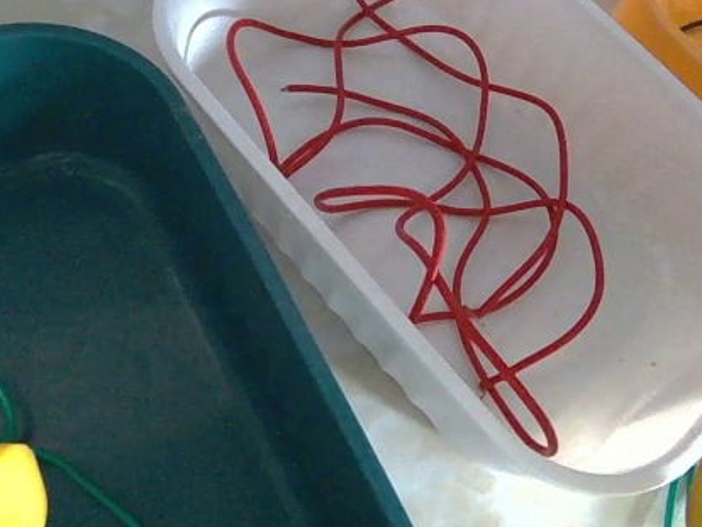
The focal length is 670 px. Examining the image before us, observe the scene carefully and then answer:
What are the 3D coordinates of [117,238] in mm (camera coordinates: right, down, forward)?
(-88, -10, 253)

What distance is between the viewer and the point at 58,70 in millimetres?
224

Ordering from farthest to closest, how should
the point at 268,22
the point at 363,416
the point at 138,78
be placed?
the point at 268,22 > the point at 363,416 > the point at 138,78

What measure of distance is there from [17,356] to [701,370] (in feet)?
0.818

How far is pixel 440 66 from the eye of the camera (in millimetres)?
319

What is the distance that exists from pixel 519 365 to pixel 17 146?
0.208 meters

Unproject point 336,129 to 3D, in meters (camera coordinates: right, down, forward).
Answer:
(-0.006, -0.059, 0.292)

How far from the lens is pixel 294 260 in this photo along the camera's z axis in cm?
25.0

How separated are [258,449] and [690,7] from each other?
1.131 ft

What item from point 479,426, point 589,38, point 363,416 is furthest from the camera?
point 589,38

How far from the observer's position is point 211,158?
0.675 feet

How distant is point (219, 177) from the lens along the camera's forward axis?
203 mm

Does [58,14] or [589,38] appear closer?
[589,38]

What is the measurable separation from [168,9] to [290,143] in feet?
0.256

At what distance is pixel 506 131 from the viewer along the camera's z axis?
0.311 meters

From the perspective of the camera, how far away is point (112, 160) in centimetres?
25.8

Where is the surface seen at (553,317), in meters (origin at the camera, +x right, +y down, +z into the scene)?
(0.085, 0.023, 0.279)

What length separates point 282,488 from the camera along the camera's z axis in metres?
0.227

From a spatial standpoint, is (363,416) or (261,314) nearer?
(261,314)

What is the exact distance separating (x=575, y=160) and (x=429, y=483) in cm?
16.0

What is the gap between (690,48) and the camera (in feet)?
0.885

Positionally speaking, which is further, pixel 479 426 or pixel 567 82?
pixel 567 82

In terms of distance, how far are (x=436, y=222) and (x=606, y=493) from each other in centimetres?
12.4
